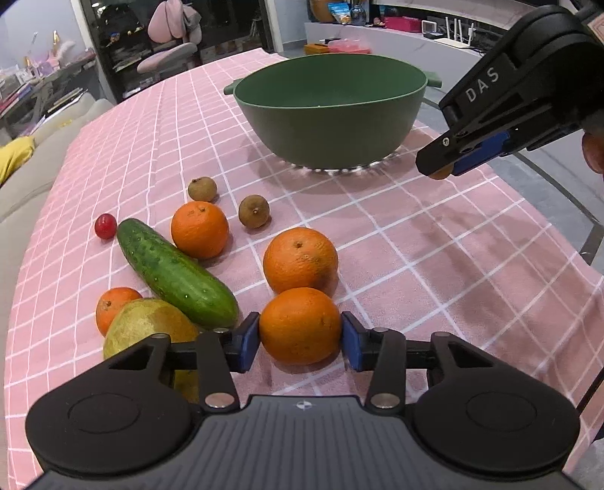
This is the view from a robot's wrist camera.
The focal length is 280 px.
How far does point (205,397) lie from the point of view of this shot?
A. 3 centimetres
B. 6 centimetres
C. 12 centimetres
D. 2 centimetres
B. 6 centimetres
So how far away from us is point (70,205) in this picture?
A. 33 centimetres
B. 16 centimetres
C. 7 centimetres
A. 33 centimetres
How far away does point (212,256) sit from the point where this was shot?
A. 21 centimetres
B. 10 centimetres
A. 21 centimetres
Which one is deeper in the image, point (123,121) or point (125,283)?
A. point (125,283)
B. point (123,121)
B. point (123,121)
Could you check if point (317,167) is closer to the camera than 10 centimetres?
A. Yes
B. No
B. No
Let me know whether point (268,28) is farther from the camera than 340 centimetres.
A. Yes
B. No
B. No
